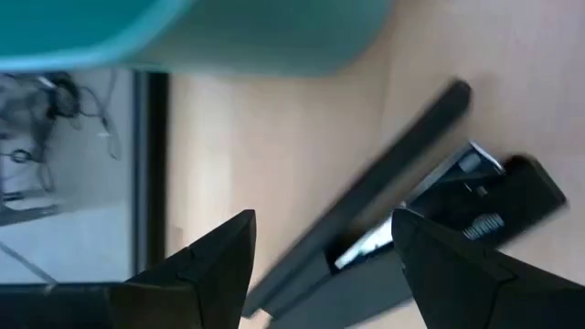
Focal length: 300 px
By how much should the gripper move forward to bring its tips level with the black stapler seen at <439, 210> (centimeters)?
0.8 cm
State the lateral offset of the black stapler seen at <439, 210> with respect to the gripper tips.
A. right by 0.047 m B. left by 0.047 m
A.
